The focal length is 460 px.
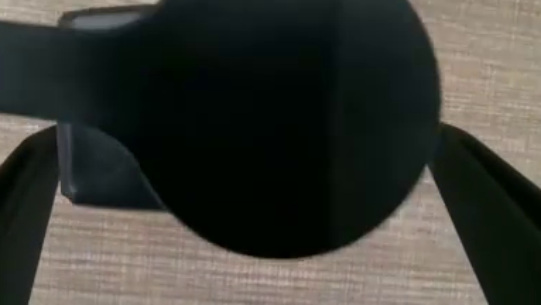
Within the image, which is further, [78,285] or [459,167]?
[78,285]

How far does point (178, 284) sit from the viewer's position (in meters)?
0.181

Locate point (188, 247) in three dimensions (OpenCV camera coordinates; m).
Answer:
(-0.033, 0.038, 0.182)

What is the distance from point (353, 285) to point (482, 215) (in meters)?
0.102

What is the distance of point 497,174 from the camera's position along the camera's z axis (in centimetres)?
10.6

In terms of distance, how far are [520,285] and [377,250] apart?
0.108m

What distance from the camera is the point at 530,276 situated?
90mm

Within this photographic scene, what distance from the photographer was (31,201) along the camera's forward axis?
93mm

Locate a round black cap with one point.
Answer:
(266,93)

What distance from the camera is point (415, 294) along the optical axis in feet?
0.671

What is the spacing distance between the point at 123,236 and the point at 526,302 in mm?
134

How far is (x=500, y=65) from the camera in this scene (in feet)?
0.683

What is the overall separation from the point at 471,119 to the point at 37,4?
0.590ft

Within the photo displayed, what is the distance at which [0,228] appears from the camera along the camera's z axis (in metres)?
0.079

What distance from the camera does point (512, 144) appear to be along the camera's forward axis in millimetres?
211

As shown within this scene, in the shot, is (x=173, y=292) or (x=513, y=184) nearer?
(x=513, y=184)

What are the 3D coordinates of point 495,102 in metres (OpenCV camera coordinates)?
(0.093, -0.021, 0.208)
